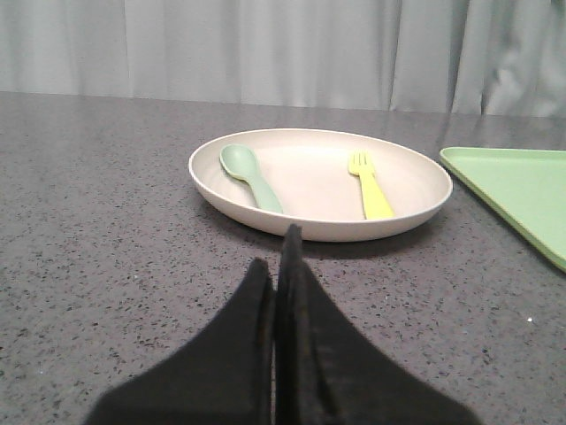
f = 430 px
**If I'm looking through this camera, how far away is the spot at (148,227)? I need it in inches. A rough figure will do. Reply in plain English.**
The spot at (148,227) appears at a camera distance of 13 in.

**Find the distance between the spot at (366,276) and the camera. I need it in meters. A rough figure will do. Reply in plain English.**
From the lens, the spot at (366,276) is about 0.28 m away.

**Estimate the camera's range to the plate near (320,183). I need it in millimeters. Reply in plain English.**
The estimated depth of the plate near (320,183) from the camera is 423 mm.

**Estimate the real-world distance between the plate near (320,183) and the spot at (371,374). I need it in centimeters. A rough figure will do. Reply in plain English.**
Measured point to point, the plate near (320,183) and the spot at (371,374) are 36 cm apart.

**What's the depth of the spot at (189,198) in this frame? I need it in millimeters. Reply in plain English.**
The distance from the camera to the spot at (189,198) is 381 mm.

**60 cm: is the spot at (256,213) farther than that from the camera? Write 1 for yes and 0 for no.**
0

